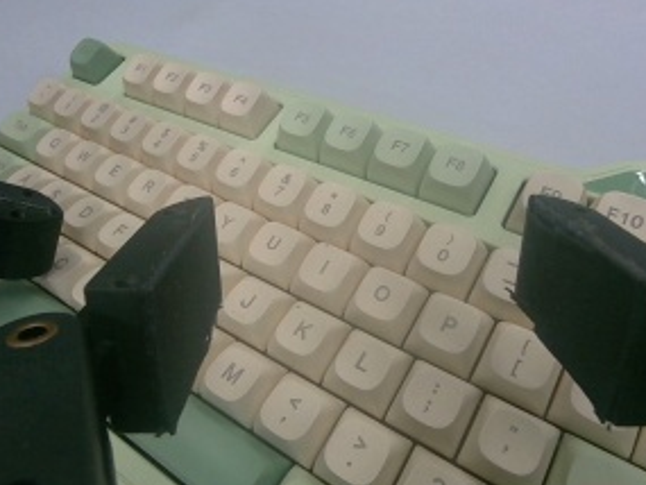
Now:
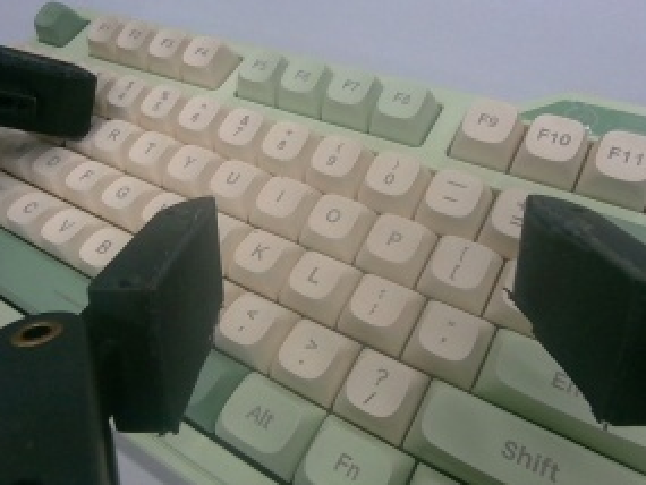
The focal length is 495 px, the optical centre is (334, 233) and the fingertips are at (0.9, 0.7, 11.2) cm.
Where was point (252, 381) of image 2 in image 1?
[295, 482]
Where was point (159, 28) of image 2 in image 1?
[197, 71]
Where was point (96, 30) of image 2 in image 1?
[132, 70]
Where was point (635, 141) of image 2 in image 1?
out of view
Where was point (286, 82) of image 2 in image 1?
[331, 138]
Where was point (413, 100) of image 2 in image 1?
[468, 167]
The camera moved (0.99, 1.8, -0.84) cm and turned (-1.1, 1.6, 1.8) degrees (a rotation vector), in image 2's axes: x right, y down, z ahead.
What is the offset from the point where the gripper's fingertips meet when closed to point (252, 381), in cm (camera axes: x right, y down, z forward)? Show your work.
Match in image 1: (295, 482)
Lens distortion: small
With the camera's turn undone = (295, 482) rotated by (1.1, -1.6, -1.8) degrees = (289, 472)
Parallax in y = 472 − 381 = 91 px
Pixels from centre = 472 − 233 = 239 px
Depth = (focal length × move down − pixels from centre × move ahead) / parallax = (495 × 1.8 − 239 × (-0.84)) / 91 = (891 − (-200.76)) / 91 = 1091.76 / 91 = 12.0 cm
Right of the camera = (x − centre x) × depth / focal length = (252 − 334) × 12.0 / 495 = -2.0 cm
Down from the camera = (y − centre y) × depth / focal length = (381 − 233) × 12.0 / 495 = 3.6 cm
Offset = (right, down, depth) − fingertips = (-2.0, 3.6, 12.0) − (0.9, 0.7, 11.2) = (-2.9, 2.9, 0.8) cm
Would the fingertips close on that exact spot? no
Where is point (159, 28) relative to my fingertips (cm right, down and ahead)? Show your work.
Match in image 1: (197, 71)
Lens distortion: small
With the camera's turn undone = (197, 71) rotated by (1.1, -1.6, -1.8) degrees = (176, 64)
Parallax in y = 64 − 28 = 36 px
Pixels from centre = 64 − 233 = -169 px
Depth = (focal length × move down − pixels from centre × move ahead) / parallax = (495 × 1.8 − (-169) × (-0.84)) / 36 = (891 − 141.96) / 36 = 749.04 / 36 = 20.8 cm
Right of the camera = (x − centre x) × depth / focal length = (159 − 334) × 20.8 / 495 = -7.4 cm
Down from the camera = (y − centre y) × depth / focal length = (28 − 233) × 20.8 / 495 = -8.6 cm
Offset = (right, down, depth) − fingertips = (-7.4, -8.6, 20.8) − (0.9, 0.7, 11.2) = (-8.3, -9.3, 9.6) cm
Would the fingertips close on that exact spot? no
